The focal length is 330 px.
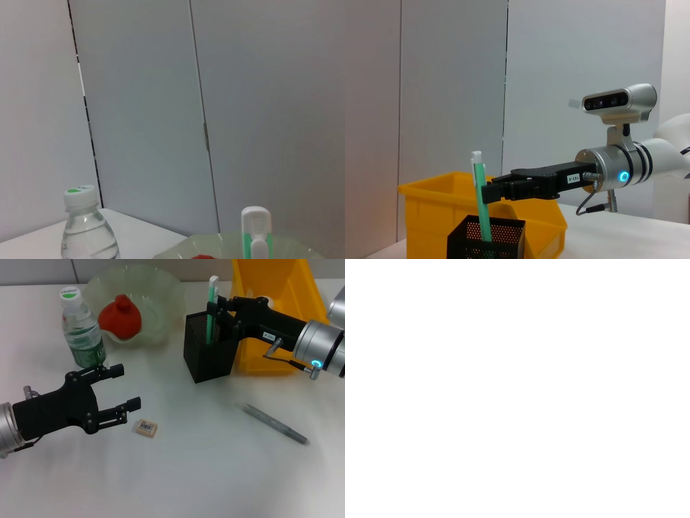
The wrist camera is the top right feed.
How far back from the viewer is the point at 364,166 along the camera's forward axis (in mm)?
503

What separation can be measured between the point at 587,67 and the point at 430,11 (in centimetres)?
42.1

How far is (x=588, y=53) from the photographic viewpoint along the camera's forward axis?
853 mm

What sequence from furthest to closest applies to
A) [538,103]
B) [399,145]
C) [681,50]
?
1. [681,50]
2. [538,103]
3. [399,145]

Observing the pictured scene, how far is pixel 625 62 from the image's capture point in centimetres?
82.2

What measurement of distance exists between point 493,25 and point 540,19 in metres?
0.136

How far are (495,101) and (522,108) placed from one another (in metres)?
0.083

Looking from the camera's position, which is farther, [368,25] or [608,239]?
[608,239]

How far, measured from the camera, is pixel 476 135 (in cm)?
80.8

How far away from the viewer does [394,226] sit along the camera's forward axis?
0.568 metres

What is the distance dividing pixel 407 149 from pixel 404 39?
190 mm

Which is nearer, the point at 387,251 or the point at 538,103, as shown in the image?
the point at 387,251

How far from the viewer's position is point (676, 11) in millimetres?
2196

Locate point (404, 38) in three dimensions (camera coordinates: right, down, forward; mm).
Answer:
(-186, -158, 565)

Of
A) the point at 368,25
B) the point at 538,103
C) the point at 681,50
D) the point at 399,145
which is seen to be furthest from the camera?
the point at 681,50

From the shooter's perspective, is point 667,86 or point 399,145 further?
point 667,86

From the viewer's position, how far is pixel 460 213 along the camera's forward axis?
1.443 feet

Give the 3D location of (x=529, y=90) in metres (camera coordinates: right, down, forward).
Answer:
(0.043, -0.114, 0.917)

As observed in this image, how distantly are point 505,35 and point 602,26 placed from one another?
0.263 meters

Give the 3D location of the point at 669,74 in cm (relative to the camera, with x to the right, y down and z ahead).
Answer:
(103.3, -37.8, 220.3)

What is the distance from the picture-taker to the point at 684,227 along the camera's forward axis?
71.6cm

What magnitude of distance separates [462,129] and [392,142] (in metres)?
0.215

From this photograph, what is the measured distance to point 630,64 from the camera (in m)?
0.817
